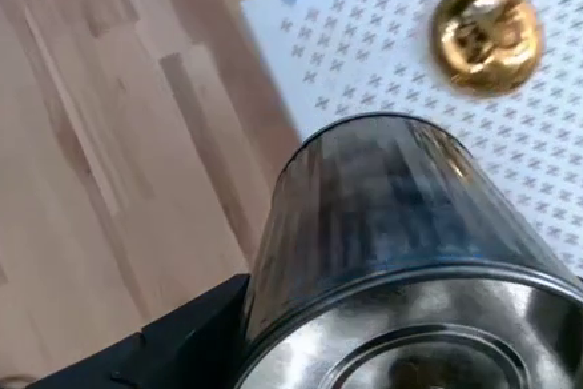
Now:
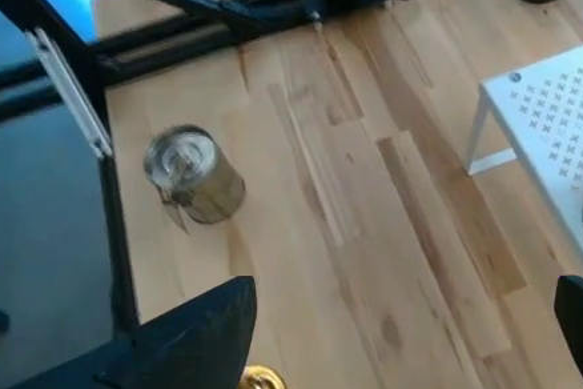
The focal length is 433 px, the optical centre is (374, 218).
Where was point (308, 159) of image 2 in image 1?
[60, 89]
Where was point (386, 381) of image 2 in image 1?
hidden
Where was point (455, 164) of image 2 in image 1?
[271, 97]
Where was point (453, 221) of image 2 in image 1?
[264, 175]
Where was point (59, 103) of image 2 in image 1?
out of view
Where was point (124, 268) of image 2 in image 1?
out of view
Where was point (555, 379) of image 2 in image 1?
hidden
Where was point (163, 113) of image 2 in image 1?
out of view
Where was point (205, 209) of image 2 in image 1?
out of view
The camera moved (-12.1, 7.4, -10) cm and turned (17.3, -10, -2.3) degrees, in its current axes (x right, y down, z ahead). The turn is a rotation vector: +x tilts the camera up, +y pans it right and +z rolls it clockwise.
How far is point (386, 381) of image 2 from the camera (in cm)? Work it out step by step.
In image 1: hidden, so can't triangulate
Estimated depth ~ 43.2 cm
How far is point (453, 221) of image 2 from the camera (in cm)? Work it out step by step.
In image 1: (264, 175)
Lens distortion: small
With the camera's turn undone = (264, 175) rotated by (-17.3, 10, 2.3) degrees = (340, 304)
Disparity in x = 340 - 453 = -113 px
Pixels from centre = 340 - 374 = -34 px
Depth = (focal length * move right - pixels from centre * move ahead) / disparity = (433 * (-12.1) - (-34) * (-10)) / (-113) = (-5239.3 - 340) / (-113) = -5579.3 / (-113) = 49.4 cm
